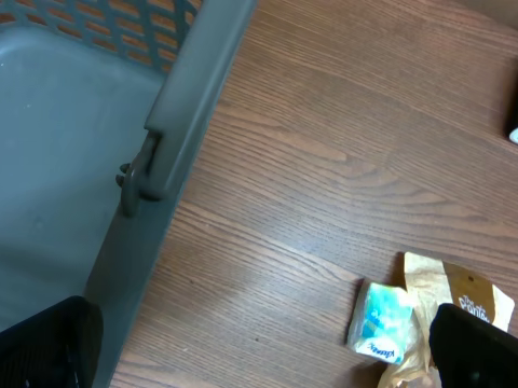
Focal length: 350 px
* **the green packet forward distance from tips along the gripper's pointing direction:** 18.6 centimetres
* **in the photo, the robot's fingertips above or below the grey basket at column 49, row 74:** below
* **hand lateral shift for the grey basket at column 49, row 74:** left: 23.2 centimetres
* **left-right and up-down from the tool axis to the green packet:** right: 11.8 centimetres / down: 19.8 centimetres
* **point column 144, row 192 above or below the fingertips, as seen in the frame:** above
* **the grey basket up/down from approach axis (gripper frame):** up: 2.4 centimetres
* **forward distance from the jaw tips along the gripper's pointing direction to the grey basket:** 32.5 centimetres
